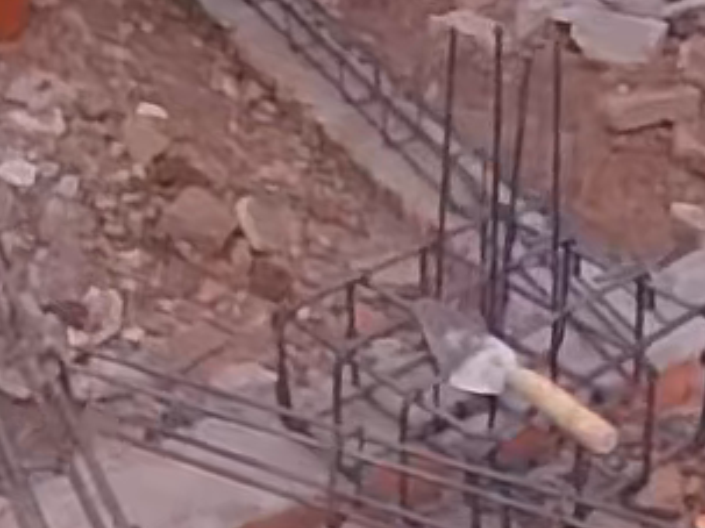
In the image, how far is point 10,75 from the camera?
213.9cm

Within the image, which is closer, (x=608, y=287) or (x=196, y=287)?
(x=608, y=287)

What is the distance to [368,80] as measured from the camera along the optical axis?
226.6cm

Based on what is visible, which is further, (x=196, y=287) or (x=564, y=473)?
(x=196, y=287)

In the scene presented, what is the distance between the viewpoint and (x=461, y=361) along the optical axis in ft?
4.96

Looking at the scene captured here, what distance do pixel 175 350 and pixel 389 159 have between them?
52.2 cm

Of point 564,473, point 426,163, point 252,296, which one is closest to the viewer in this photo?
point 564,473

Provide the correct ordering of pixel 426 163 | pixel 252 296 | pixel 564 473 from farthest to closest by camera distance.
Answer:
pixel 426 163, pixel 252 296, pixel 564 473

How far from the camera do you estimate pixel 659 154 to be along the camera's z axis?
2.14 m

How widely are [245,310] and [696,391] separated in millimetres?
602

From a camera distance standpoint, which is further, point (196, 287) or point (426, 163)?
point (426, 163)

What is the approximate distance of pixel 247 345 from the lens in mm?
1910

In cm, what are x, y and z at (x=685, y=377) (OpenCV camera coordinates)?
(42.2, 14.5, 180.3)

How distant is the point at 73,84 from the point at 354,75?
45.8 cm

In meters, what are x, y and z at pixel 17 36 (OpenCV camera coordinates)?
(-0.531, -0.361, 2.231)

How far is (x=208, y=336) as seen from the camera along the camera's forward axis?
1900 millimetres

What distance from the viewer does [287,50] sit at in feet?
8.21

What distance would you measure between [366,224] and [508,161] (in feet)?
0.80

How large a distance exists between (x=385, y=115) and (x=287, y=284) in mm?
422

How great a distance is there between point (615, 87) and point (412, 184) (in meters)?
0.35

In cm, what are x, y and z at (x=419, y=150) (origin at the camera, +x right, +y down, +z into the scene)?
(10.4, -17.7, 219.8)

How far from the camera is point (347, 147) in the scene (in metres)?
2.30

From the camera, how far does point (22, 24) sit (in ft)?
7.48
